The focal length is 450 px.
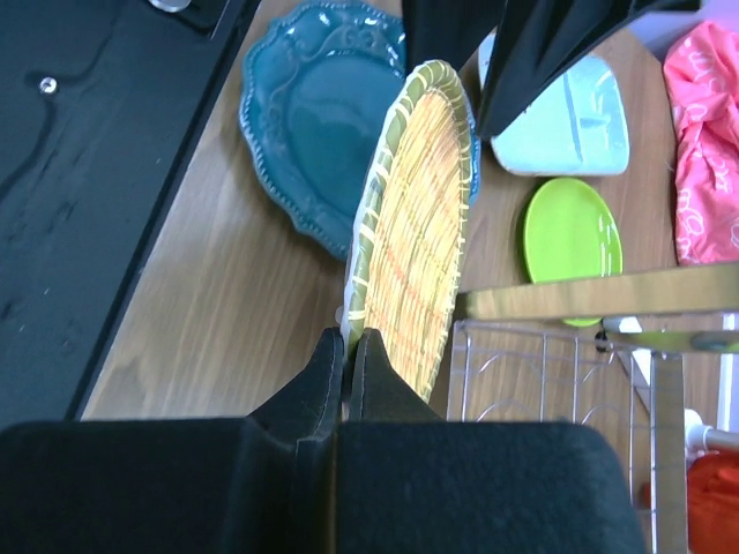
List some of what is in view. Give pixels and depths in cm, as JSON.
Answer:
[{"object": "dish rack", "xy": [543, 346], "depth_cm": 43.6}, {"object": "woven-yellow plate", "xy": [422, 219], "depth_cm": 19.8}]

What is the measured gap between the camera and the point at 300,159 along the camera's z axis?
323 millimetres

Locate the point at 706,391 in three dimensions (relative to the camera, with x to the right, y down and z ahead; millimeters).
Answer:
(437, 147, 587)

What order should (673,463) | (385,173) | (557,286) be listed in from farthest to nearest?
(673,463) > (557,286) > (385,173)

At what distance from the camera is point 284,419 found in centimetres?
7.6

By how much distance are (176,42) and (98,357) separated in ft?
0.675

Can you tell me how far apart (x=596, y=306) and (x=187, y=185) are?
248mm

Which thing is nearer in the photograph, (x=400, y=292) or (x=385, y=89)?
(x=400, y=292)

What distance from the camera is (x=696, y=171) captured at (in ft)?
1.897

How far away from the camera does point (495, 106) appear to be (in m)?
0.204

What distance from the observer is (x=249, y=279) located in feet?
0.995

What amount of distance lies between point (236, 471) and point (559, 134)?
20.02 inches

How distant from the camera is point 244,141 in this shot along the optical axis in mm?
312

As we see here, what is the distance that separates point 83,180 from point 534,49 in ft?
0.820

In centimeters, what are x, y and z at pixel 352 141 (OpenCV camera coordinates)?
(-1.5, -10.6, 34.8)

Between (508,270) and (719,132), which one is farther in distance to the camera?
(719,132)

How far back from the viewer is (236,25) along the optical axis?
31.7 cm

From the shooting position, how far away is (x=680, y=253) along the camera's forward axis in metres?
0.576
